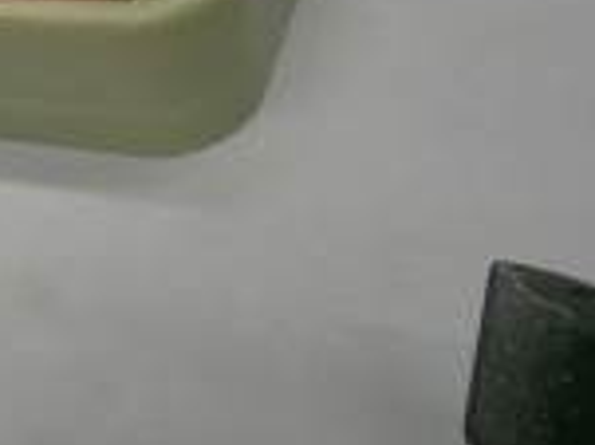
Let me know the depth of the surface at x=61, y=344. Roughly is fine.
15 centimetres
The surface at x=265, y=194 to the surface at x=25, y=108, how far? Roughly is fine.
5 centimetres
From this vantage point, how far off is the surface at x=281, y=407? Roughly is fine.
14 centimetres
